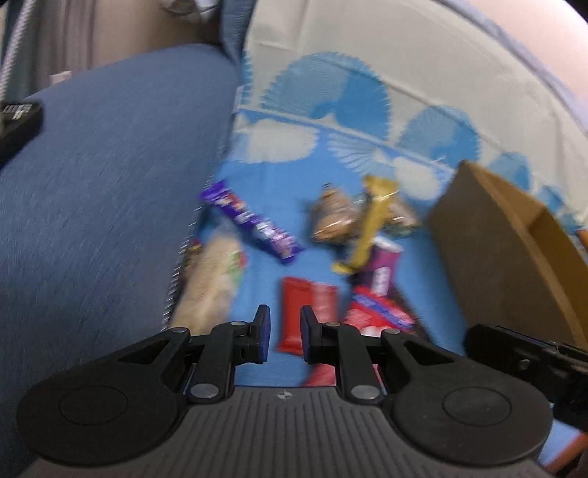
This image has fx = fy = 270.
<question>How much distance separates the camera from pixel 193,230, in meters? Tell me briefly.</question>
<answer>Pixel 193,230 sits 0.260 m from the camera.</answer>
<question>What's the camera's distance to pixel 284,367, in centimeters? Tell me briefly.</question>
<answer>The depth of pixel 284,367 is 20.4 cm.</answer>
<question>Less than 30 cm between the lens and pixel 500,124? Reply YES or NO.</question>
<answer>NO</answer>
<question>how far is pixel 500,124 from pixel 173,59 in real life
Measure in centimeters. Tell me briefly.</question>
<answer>The segment joining pixel 173,59 and pixel 500,124 has a length of 74.9 cm.</answer>
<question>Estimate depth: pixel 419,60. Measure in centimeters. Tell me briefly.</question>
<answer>The range from the camera to pixel 419,60 is 43.1 cm.</answer>
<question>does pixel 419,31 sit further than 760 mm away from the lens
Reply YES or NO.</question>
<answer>NO</answer>
